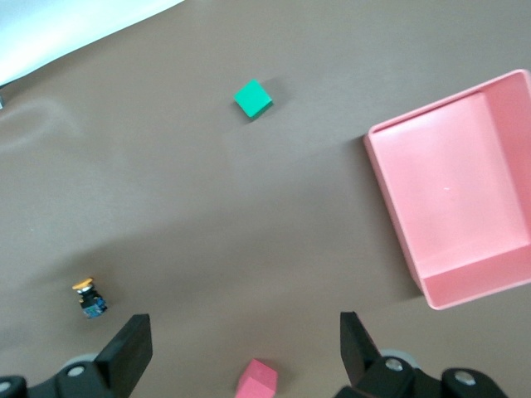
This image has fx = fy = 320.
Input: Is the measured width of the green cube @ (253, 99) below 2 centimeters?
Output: no
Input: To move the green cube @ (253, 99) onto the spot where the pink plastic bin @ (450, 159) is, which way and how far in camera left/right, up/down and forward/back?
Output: right 36.1 centimeters / down 9.9 centimeters / forward 3.1 centimeters
